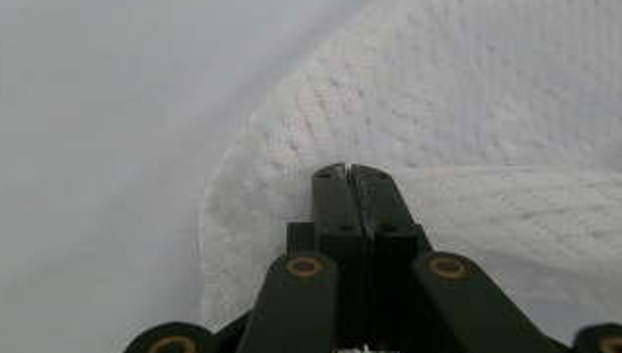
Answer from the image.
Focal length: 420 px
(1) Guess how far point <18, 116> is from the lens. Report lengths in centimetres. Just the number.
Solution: 11.1
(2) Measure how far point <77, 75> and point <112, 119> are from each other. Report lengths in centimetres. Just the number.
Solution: 1.7
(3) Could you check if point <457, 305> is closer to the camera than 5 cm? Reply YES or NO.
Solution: NO
